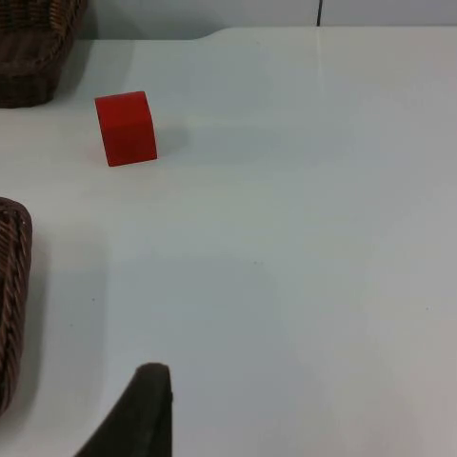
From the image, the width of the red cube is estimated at 4.6 cm.
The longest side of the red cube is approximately 6.5 cm.
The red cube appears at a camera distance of 53.7 cm.
